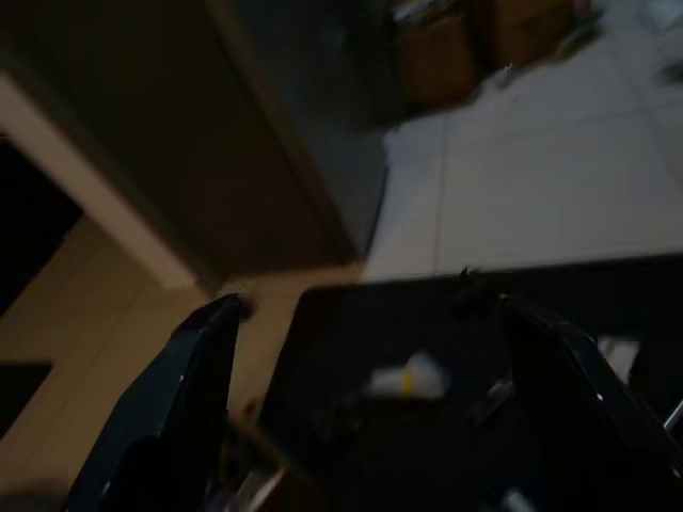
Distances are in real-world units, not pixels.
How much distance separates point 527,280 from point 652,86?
2.475ft

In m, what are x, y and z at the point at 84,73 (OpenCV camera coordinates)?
(-0.536, -0.383, 0.862)

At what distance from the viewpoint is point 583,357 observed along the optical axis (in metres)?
0.078

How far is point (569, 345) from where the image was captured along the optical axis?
0.081m

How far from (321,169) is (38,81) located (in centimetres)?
62.2

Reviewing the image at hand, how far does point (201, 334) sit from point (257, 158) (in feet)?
2.919

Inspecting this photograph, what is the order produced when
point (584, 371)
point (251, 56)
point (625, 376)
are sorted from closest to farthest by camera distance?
point (584, 371) → point (625, 376) → point (251, 56)

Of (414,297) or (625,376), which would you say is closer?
(625,376)

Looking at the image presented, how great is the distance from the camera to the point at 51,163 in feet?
3.253

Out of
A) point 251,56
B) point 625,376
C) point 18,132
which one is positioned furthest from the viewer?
point 18,132

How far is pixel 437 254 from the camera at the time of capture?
3.457 ft

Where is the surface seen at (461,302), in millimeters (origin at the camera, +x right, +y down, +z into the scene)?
(241, 90, 883)

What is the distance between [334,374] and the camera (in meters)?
0.918

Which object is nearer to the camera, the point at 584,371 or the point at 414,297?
the point at 584,371

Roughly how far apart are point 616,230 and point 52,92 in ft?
4.054

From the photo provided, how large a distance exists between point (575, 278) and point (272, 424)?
2.261ft

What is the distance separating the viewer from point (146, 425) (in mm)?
66

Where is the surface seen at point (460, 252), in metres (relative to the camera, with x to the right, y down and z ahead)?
(0.278, -0.016, 1.028)

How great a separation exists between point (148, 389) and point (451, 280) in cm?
93.6

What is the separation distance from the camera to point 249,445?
0.745 metres

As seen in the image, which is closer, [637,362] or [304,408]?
[637,362]

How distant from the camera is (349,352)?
94.3cm

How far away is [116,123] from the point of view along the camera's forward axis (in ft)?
3.062
